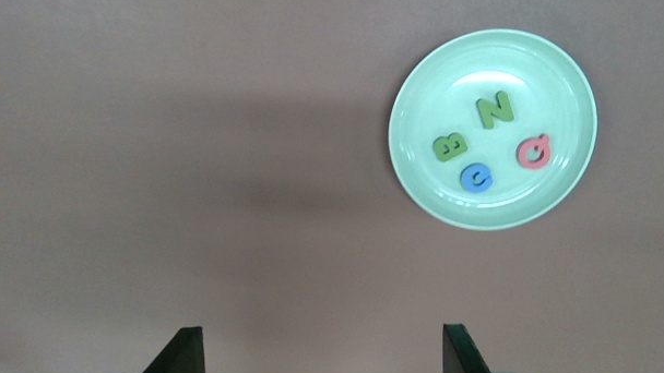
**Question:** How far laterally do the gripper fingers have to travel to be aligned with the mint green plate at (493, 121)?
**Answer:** Right: 158 mm

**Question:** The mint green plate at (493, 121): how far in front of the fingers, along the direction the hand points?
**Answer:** 276 mm

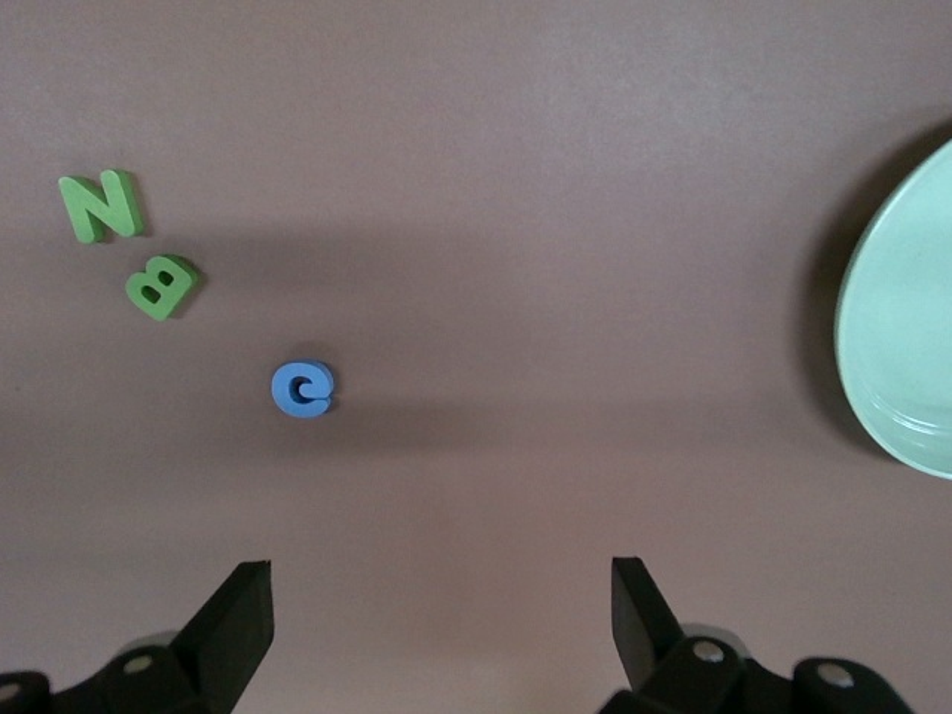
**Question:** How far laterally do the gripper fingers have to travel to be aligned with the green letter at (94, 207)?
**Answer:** Left: 173 mm

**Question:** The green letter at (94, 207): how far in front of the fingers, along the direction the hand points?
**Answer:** 126 mm

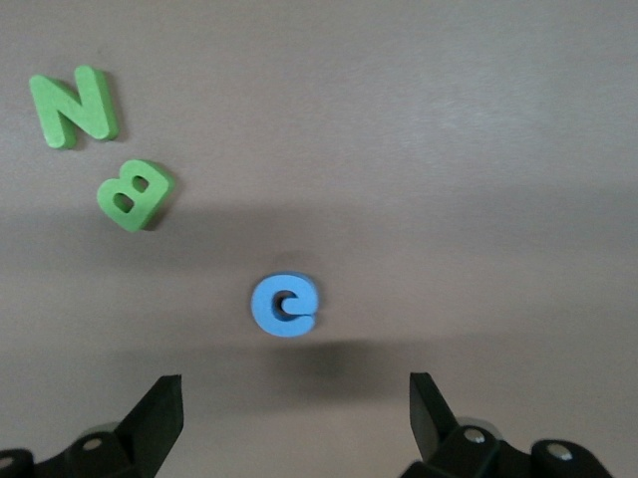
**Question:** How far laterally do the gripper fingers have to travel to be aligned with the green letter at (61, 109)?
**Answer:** Left: 104 mm

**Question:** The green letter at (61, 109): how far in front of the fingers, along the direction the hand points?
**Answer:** 19 mm

